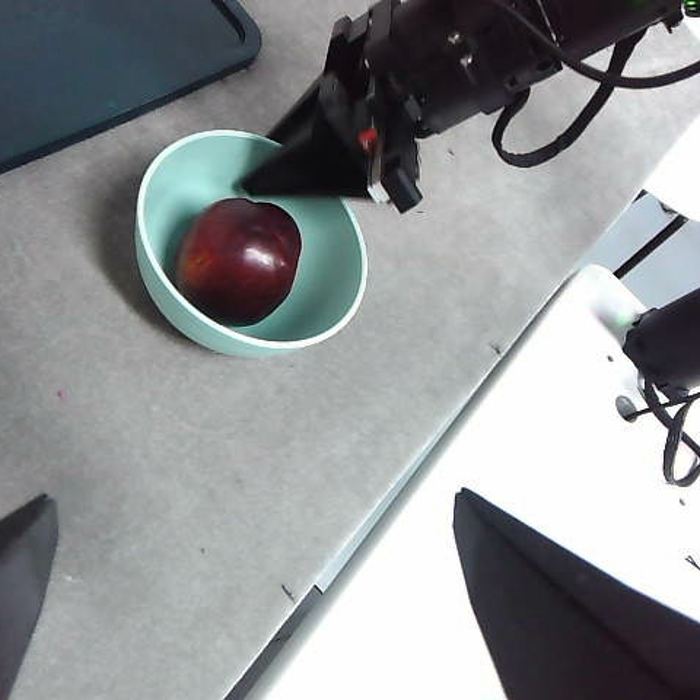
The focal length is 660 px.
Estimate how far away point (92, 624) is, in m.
0.28
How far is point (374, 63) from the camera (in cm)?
31.5
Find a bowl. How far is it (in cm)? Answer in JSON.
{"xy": [199, 171], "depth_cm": 34.8}
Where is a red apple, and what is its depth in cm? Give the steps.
Pixel: (241, 248)
Endpoints: (179, 247), (294, 275)
Span in the image = sqrt((294 - 179)^2 + (275 - 247)^2) = 118 px
Physical span: about 5.9 cm
Distance = focal length * physical span / span in the image = 660 * 5.9 / 118 = 33.0 cm
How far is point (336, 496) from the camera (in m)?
0.34
